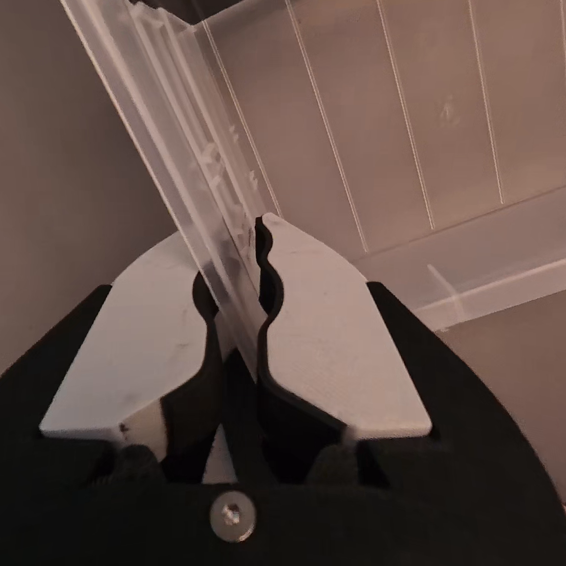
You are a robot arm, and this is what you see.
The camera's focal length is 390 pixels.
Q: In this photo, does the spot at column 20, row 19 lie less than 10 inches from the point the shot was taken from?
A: yes
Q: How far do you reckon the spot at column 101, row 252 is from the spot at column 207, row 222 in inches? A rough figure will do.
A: 5
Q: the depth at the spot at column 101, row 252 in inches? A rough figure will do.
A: 8
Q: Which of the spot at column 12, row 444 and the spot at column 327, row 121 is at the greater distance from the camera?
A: spot at column 327, row 121
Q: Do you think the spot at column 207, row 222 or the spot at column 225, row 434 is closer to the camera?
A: spot at column 207, row 222
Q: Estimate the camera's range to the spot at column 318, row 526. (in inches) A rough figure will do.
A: 2
